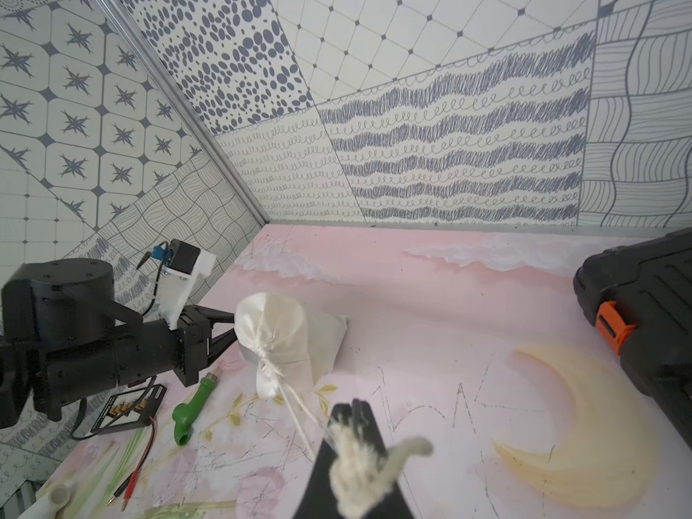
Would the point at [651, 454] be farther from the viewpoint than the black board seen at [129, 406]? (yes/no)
No

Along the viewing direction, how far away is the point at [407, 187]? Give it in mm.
585

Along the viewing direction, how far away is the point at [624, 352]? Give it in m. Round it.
0.29

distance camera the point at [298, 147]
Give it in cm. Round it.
66

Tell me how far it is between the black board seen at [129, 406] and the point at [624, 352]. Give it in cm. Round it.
78

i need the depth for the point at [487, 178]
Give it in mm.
488

